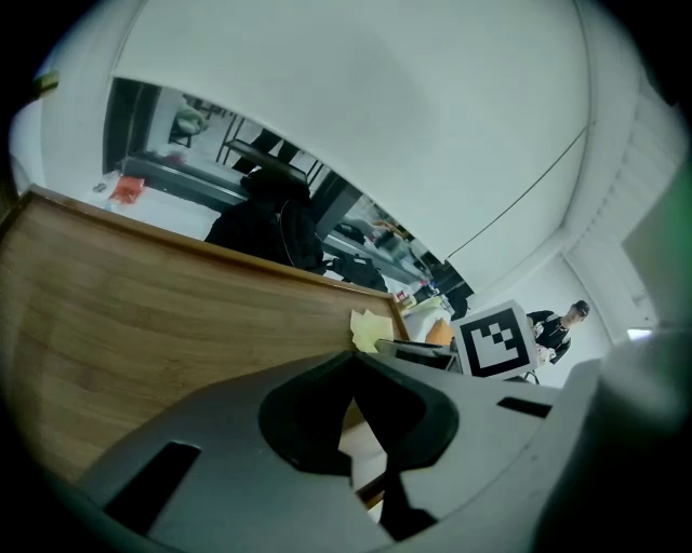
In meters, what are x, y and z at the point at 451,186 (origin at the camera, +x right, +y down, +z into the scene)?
(0.426, -0.372, 0.573)

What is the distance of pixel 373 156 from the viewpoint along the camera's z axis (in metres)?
0.430

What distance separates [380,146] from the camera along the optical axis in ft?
1.347

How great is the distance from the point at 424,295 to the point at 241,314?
104.8cm

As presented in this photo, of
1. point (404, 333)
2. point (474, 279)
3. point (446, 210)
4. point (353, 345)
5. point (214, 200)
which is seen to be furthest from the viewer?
point (474, 279)

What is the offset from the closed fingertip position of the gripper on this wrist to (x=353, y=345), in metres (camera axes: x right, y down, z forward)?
(-0.004, 0.046, 0.109)

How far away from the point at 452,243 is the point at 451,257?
168mm

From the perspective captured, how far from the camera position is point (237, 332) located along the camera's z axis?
0.436 ft

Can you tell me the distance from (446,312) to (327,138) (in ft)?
4.014

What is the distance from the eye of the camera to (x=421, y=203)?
615 millimetres

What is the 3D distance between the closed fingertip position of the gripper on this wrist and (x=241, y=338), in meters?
0.113

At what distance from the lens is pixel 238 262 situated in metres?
0.162

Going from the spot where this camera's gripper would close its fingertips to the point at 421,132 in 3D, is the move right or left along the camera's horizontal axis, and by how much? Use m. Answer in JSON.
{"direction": "right", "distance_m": 0.215}

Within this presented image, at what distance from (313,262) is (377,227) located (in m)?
0.880

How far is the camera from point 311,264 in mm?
633

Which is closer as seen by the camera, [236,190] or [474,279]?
[236,190]

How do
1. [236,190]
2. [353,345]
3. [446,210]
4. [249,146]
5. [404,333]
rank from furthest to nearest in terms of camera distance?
[249,146] → [446,210] → [236,190] → [404,333] → [353,345]

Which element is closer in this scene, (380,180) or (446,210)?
(380,180)

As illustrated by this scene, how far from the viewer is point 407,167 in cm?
48.1

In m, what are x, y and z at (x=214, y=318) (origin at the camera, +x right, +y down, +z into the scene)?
(-0.126, 0.041, 0.124)

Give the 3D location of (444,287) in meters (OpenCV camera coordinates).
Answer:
(1.096, 0.155, 1.729)

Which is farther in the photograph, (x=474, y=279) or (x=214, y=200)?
(x=474, y=279)

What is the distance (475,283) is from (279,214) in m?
2.042

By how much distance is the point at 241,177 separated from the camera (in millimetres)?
709

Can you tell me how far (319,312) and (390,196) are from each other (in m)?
0.521

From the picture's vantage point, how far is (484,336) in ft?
0.374

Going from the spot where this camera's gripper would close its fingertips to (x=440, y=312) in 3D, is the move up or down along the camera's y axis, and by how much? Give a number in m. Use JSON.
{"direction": "down", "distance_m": 0.208}
